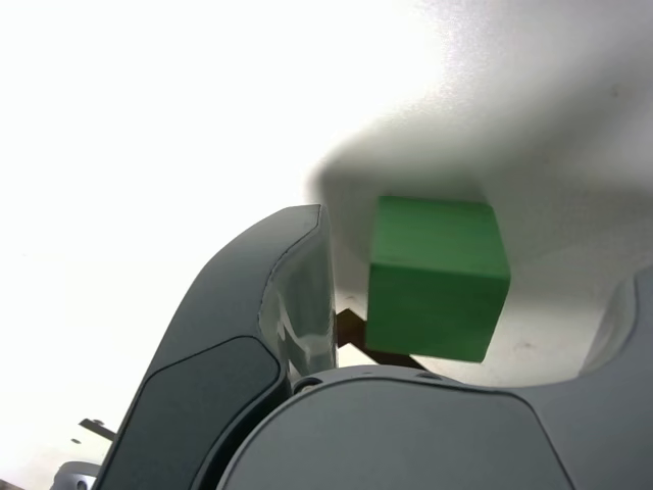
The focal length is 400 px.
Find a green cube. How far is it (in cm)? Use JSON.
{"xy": [439, 270], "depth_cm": 11.5}
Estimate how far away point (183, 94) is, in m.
0.14
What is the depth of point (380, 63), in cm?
11.9
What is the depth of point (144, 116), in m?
0.14
